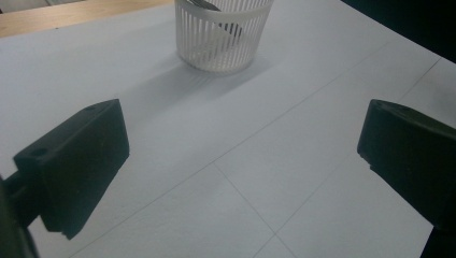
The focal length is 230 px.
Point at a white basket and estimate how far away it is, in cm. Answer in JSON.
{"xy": [217, 34], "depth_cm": 27.8}
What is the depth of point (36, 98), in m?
0.256
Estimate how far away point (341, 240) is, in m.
0.224
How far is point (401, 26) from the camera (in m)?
0.734
